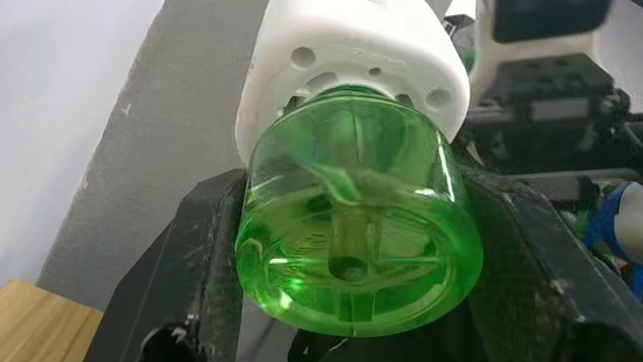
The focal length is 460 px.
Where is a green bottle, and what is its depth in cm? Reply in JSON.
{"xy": [360, 240], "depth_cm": 7.7}
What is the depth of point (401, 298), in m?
0.084
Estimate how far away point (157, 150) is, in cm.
64.1
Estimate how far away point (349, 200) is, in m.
0.073
